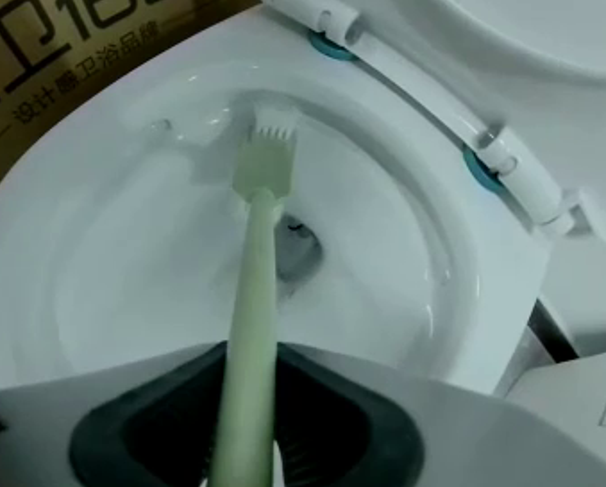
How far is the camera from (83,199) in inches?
6.77

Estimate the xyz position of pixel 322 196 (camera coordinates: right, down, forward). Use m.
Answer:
(0.022, -0.051, 0.295)

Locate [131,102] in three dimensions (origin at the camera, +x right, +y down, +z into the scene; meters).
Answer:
(-0.126, -0.103, 0.158)

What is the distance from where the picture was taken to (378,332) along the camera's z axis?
0.253 m

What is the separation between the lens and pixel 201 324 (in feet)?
0.917

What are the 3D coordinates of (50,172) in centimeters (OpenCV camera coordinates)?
(-17.7, -4.5, 13.7)

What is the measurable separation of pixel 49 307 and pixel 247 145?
0.700 feet

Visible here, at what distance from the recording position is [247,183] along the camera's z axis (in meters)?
0.195

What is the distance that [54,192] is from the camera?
14.4 cm

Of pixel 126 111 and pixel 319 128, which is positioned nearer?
pixel 126 111

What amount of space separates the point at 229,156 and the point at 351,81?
14.0 cm

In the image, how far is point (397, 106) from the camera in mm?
197

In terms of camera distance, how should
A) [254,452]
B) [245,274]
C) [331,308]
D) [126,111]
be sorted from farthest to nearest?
[331,308] → [126,111] → [245,274] → [254,452]

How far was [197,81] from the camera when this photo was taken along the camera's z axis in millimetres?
177

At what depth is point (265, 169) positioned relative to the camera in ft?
0.663

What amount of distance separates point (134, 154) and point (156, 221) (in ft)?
0.229

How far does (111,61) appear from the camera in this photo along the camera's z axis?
21.1cm

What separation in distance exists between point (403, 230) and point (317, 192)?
9.9 cm

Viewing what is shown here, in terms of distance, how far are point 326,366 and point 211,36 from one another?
0.251m

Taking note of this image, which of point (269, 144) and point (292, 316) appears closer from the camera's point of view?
point (269, 144)

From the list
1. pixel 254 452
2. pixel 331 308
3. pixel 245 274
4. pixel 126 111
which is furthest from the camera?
pixel 331 308
